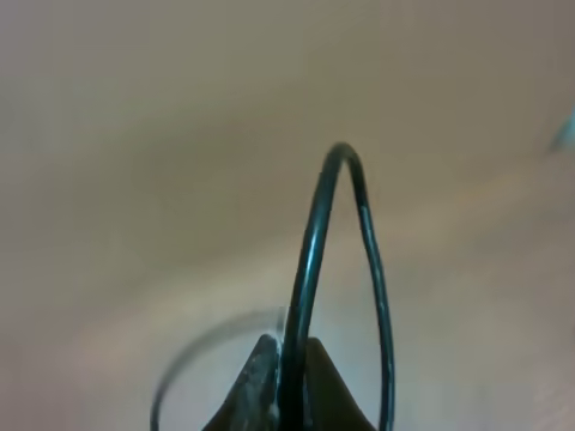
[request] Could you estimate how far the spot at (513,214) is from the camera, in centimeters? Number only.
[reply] 56.5
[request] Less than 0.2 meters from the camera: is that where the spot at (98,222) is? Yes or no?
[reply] no
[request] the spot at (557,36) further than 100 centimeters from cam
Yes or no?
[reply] no
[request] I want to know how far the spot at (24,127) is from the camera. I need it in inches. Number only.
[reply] 11.6
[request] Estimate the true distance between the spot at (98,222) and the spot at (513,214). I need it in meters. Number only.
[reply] 0.551
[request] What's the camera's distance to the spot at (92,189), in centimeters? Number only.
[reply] 35.9
